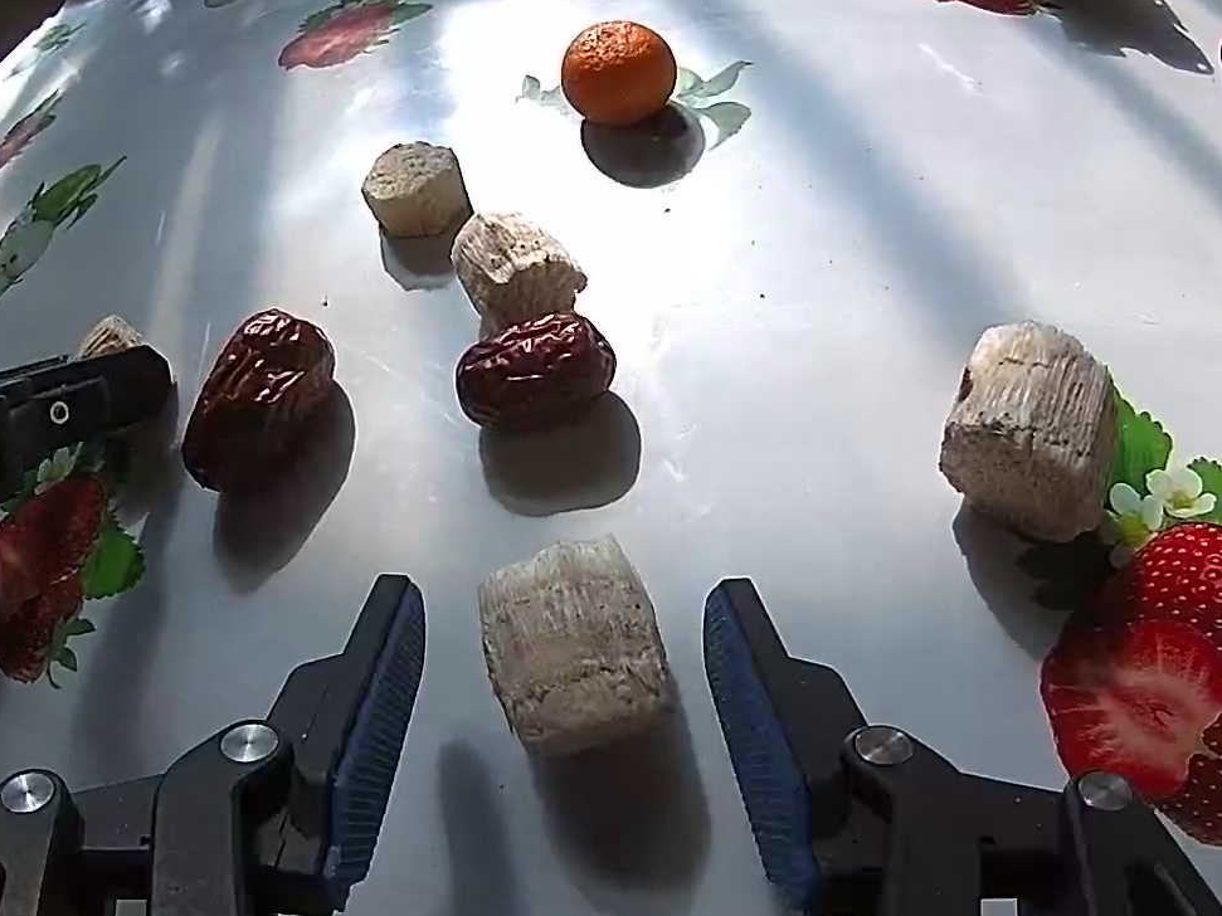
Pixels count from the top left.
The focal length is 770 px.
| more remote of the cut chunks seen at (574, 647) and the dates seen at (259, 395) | the dates |
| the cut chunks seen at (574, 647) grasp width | 2.6 cm |
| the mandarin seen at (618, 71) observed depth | 19.8 cm |
